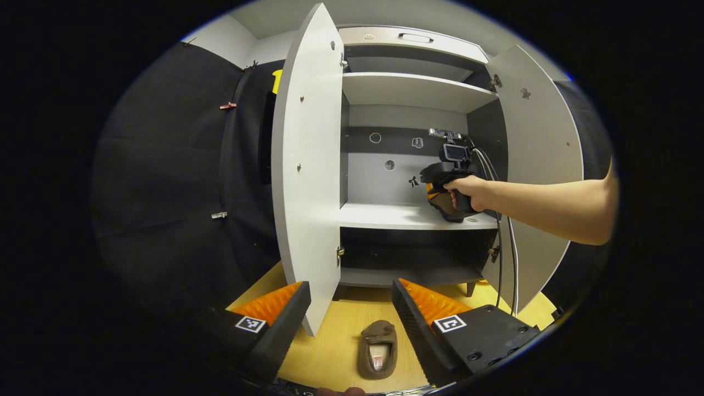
Estimate how far from the lens the point at column 411, row 319 is. [millimetres]
Answer: 81 millimetres
Out of the point at column 294, row 156 and the point at column 481, row 138, which one is the farther away?
Answer: the point at column 481, row 138
Estimate the camera's range to the point at column 296, row 138. [millimetres]
Answer: 185 millimetres
Next, the distance between the point at column 437, row 212 and the point at column 452, row 297. [millimetres]
Answer: 362 millimetres
Tell me: the point at column 437, row 212 or the point at column 373, row 254, which is nearer the camera?
Answer: the point at column 437, row 212
how far is it the point at column 296, row 138 to the point at column 294, row 156
[millimetres]
Answer: 25 millimetres
